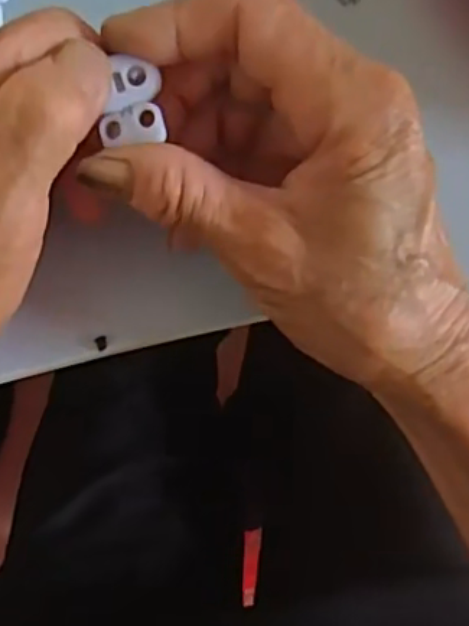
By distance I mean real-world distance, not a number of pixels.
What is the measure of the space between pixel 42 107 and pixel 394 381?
0.118 meters

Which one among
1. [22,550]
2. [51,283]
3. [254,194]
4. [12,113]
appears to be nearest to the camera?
[12,113]

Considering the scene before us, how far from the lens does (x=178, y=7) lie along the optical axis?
21.1cm

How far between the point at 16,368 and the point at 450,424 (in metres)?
0.141

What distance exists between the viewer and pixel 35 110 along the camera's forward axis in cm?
20.1

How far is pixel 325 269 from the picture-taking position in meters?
0.213

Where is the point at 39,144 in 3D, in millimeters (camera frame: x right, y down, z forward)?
(-48, -41, 202)

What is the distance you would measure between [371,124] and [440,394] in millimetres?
77

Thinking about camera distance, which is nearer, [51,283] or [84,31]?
[84,31]

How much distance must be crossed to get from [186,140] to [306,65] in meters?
0.051

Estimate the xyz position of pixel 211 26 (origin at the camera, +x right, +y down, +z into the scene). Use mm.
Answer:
(-6, -73, 210)

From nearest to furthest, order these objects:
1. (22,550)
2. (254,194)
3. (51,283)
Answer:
1. (254,194)
2. (51,283)
3. (22,550)

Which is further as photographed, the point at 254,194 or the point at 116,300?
the point at 116,300

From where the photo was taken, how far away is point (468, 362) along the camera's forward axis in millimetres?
225

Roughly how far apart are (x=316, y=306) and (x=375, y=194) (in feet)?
0.108

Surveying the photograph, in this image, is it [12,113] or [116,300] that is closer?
[12,113]

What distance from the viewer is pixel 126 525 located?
49.7 centimetres

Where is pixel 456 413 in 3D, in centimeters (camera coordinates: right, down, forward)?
(6.2, 2.8, 22.7)

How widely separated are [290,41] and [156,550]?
14.55 inches

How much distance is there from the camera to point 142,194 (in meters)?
0.219

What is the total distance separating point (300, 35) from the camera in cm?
20.7

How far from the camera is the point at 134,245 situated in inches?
10.09

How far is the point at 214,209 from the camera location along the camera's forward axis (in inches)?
8.61
